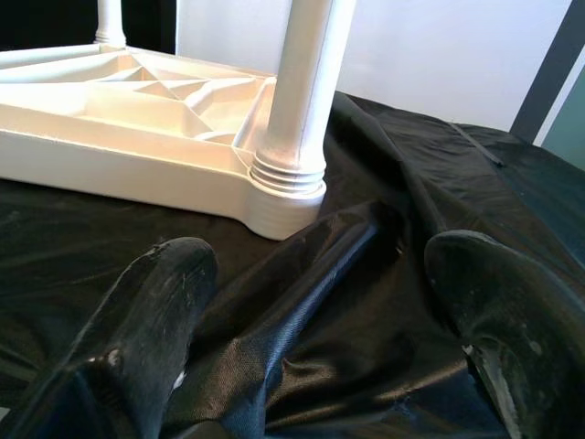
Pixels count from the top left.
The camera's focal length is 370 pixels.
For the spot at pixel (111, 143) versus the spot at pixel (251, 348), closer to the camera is the spot at pixel (251, 348).
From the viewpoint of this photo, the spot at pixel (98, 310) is 0.063m away.
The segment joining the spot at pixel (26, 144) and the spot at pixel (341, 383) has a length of 0.242m.
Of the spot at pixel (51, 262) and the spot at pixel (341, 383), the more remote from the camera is the spot at pixel (51, 262).
